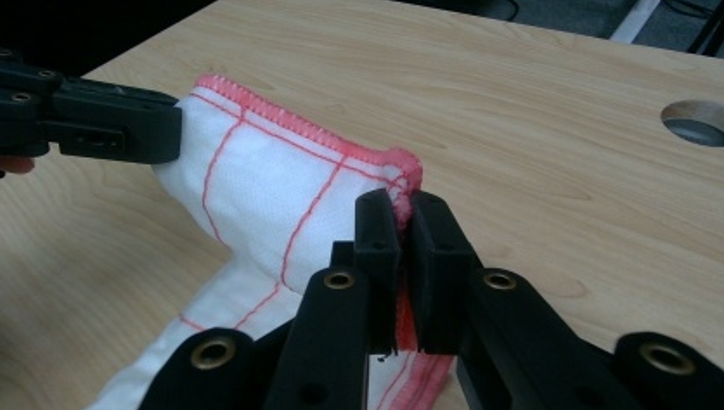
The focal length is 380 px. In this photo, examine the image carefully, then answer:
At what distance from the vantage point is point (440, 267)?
0.075 meters

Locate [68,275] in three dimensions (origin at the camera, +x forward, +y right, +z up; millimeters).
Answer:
(245, -195, -47)

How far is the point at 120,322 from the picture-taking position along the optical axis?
0.715 ft

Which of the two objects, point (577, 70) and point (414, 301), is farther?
point (577, 70)

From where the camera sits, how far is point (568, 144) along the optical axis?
25.9cm

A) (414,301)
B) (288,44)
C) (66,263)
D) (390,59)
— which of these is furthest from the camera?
(288,44)

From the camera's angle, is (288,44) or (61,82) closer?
(61,82)

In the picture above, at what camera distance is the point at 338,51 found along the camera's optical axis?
1.247 ft

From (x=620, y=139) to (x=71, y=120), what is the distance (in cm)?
30.6

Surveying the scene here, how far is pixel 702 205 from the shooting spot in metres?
0.216

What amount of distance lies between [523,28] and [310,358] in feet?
1.304

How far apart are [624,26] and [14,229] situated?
1787mm

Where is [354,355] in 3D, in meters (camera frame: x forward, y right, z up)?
(0.054, -0.001, -0.022)

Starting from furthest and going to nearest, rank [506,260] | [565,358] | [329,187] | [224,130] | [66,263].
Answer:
1. [66,263]
2. [506,260]
3. [224,130]
4. [329,187]
5. [565,358]

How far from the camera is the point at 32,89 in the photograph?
128mm

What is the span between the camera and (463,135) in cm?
27.8

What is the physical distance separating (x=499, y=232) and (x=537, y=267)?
29 mm

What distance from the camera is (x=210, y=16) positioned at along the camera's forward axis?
482mm

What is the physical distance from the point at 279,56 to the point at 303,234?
32.9cm

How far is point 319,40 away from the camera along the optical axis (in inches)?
15.73

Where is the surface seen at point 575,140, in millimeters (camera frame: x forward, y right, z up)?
(260, 148, 44)

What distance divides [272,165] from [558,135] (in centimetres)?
22.3

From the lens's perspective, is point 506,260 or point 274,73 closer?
point 506,260
